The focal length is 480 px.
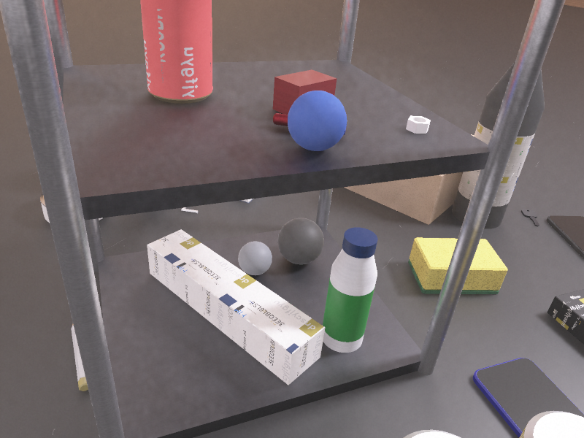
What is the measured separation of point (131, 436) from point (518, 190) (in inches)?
28.93

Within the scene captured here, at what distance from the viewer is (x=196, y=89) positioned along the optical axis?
37.9 cm

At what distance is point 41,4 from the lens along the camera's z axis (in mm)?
198

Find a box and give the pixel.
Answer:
(237, 305)

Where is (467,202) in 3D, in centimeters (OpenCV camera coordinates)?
(26.4, -2.5, 71.3)

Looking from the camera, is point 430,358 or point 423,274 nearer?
point 430,358

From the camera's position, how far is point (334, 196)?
2.522ft

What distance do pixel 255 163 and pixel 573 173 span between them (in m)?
0.840

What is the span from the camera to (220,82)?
1.445ft

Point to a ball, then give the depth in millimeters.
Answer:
(255, 258), 538 millimeters

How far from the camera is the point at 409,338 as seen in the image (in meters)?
0.496

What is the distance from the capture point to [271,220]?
2.269 feet

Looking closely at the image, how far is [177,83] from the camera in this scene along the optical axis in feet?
1.218

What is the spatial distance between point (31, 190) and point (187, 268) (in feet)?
1.190

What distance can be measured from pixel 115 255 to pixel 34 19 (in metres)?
0.435

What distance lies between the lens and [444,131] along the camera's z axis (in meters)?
0.378

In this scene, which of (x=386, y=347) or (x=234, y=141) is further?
(x=386, y=347)

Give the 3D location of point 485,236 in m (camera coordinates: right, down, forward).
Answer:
(0.285, 0.026, 0.701)

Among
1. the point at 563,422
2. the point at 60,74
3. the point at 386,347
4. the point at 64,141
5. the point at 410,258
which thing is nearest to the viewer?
the point at 64,141
